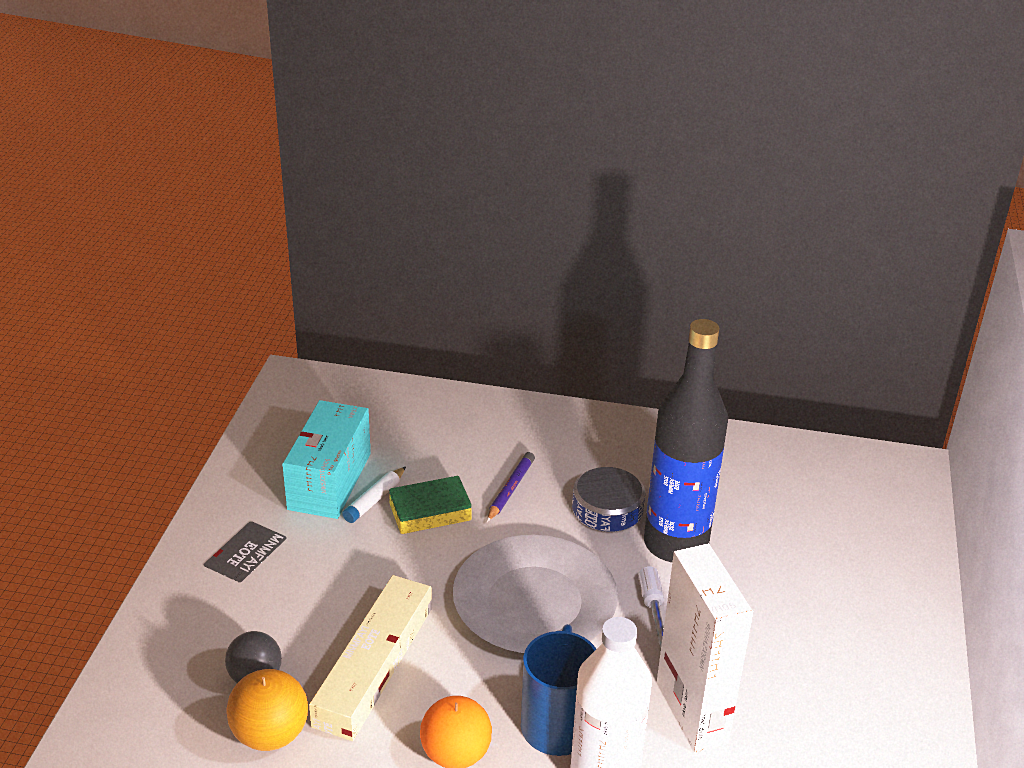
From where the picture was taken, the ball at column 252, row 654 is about 1.4 m away.
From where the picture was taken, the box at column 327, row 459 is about 1.6 m away.
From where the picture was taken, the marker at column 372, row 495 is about 1.6 m away.
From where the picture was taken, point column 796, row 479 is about 1.7 m away.
